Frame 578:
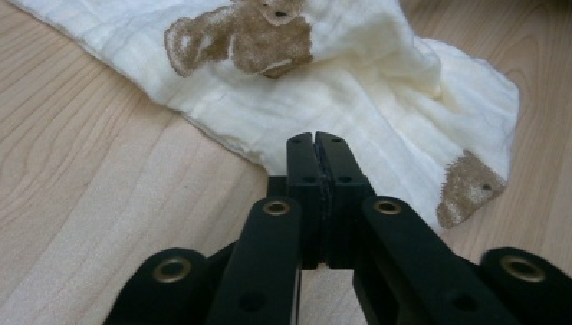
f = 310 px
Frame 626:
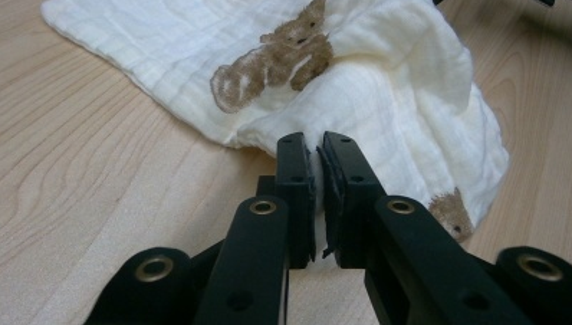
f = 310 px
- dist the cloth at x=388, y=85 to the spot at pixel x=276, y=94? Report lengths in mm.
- The segment joining the cloth at x=388, y=85 and the spot at pixel x=276, y=94 has a length of 48 mm.
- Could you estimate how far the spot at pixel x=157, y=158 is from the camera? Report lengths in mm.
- The estimated depth of the spot at pixel x=157, y=158 from the camera is 143 mm.
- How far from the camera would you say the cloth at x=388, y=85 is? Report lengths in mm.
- The image puts the cloth at x=388, y=85 at a depth of 132 mm.
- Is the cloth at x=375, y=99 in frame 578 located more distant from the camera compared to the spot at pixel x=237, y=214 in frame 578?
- Yes.
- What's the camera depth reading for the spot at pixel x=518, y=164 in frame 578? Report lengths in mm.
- The estimated depth of the spot at pixel x=518, y=164 in frame 578 from the camera is 150 mm.
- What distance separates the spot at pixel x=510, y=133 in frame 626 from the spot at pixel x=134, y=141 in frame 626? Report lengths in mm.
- The real-world distance between the spot at pixel x=510, y=133 in frame 626 and the spot at pixel x=134, y=141 in frame 626 is approximately 220 mm.
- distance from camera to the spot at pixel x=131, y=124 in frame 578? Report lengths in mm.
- The spot at pixel x=131, y=124 in frame 578 is at a depth of 131 mm.
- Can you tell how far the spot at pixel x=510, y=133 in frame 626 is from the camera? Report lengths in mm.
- The camera is separated from the spot at pixel x=510, y=133 in frame 626 by 195 mm.
